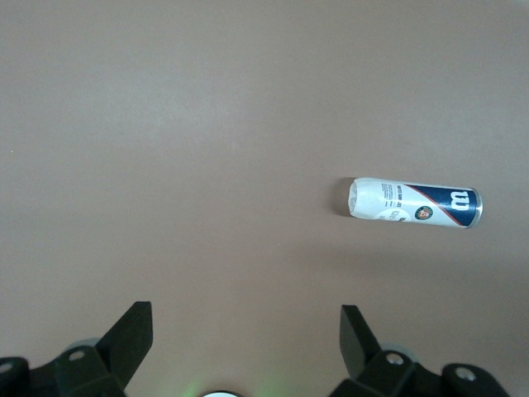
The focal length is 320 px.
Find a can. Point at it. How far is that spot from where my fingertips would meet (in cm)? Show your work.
Where the fingertips would meet: at (247, 323), depth ≈ 16.4 cm
Can: at (375, 198), depth ≈ 54.7 cm
Ahead = object depth - fingertip depth = 54.7 - 16.4 = 38.3 cm
Right of the fingertips ≈ 19.6 cm
Down from the fingertips ≈ -6.8 cm
Distance = √(ahead² + right² + down²) = √(38.3² + 19.6² + (-6.8)²) = 43.6 cm
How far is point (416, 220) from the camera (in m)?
0.561
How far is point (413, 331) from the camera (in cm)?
65.7
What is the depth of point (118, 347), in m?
0.117
